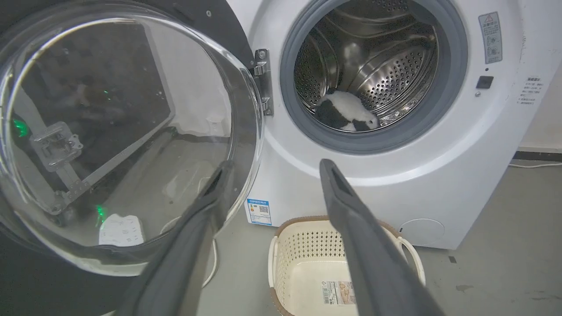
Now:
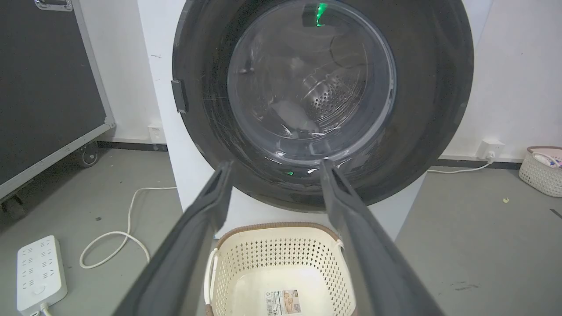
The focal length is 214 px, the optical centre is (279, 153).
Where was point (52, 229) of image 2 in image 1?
[135, 211]
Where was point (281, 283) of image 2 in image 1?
[336, 274]
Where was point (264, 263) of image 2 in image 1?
[319, 253]
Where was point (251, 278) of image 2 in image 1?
[307, 266]
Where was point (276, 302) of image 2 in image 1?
[332, 292]
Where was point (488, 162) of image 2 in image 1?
out of view
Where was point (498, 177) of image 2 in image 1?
out of view
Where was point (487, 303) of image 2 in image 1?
out of view
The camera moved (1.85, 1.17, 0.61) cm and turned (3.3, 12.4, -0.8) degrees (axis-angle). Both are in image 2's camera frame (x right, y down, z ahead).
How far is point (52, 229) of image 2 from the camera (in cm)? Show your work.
In image 1: (135, 211)
Lens distortion: too large to triangulate
Depth by eye: about 69.5 cm
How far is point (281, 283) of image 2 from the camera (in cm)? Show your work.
In image 1: (336, 274)
Lens distortion: small
Without the rotation = (336, 274) rotated by (-3.3, -12.4, 0.8) degrees = (288, 287)
Disparity in x = 288 - 281 = 7 px, too small to triangulate
Depth by eye: about 56.1 cm
